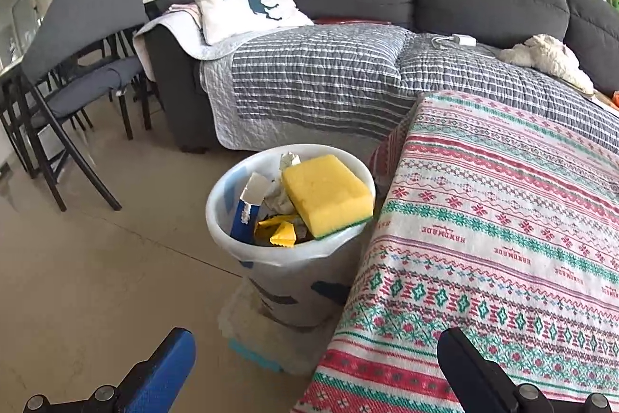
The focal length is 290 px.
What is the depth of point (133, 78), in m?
0.694
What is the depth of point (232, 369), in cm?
48.9
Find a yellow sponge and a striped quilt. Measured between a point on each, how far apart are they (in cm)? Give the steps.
Yellow sponge: at (330, 200), depth ≈ 24.9 cm
Striped quilt: at (512, 232), depth ≈ 24.5 cm
Difference across the image ≈ 18.5 cm
Depth difference = 24.9 - 24.5 = 0.4 cm
Straight-line distance = √(difference across the image² + depth difference²) = √(18.5² + 0.4²) = 18.5 cm
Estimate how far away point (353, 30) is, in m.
0.650
